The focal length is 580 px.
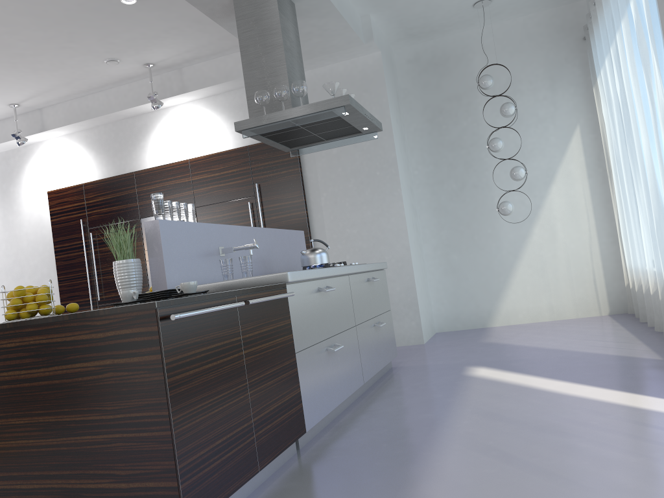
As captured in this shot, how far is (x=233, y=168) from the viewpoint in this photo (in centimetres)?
677

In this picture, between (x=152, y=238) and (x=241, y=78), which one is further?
(x=241, y=78)

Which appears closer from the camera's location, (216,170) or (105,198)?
(216,170)

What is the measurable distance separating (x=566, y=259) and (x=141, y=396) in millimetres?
5614

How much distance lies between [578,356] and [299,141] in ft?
9.24

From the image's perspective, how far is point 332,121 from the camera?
447 cm

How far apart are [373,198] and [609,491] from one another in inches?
180

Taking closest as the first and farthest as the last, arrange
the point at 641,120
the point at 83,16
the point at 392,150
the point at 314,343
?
the point at 314,343 → the point at 641,120 → the point at 83,16 → the point at 392,150

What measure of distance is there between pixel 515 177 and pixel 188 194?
149 inches

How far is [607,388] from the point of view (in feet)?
10.7

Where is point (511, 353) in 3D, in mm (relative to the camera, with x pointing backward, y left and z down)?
(-4847, -1511, 877)

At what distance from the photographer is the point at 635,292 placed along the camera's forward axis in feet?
18.6

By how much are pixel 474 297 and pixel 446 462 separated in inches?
178

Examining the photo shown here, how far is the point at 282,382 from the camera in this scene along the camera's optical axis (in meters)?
2.72

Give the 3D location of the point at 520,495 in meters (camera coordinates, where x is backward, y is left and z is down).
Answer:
(-2.02, -0.66, 0.87)

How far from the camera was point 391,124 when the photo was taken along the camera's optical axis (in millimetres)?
6240

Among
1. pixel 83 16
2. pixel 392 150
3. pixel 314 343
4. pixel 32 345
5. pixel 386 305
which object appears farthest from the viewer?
pixel 392 150

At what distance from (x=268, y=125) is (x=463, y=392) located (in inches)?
91.5

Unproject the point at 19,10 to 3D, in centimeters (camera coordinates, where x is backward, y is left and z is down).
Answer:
(-497, 270, -206)

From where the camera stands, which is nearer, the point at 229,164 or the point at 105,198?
the point at 229,164

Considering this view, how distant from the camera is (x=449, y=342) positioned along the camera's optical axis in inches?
235

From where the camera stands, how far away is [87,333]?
2.00 m

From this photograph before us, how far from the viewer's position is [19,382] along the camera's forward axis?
2095 millimetres
